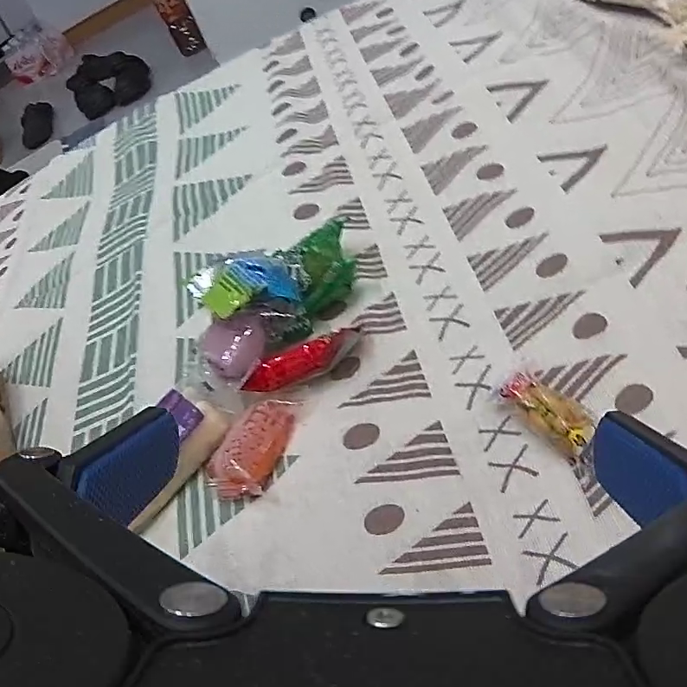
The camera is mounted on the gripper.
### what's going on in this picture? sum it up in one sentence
a black gripper with blue pads is reaching over a patterned cloth with some small, colorful wrapped treats scattered on it.

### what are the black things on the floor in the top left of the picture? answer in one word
shoes

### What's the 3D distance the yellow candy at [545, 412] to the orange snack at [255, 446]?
~14.0 centimetres

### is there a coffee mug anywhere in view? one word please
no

